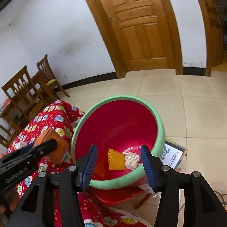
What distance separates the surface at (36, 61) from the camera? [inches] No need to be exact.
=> 74 inches
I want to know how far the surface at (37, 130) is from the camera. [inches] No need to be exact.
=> 13 inches
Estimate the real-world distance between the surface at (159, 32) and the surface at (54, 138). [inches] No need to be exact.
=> 63 inches
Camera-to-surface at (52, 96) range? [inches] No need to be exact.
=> 56 inches
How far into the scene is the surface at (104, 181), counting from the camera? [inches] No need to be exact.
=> 6 inches
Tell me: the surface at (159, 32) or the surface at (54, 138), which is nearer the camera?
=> The surface at (54, 138)
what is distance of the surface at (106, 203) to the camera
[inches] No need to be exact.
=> 7 inches
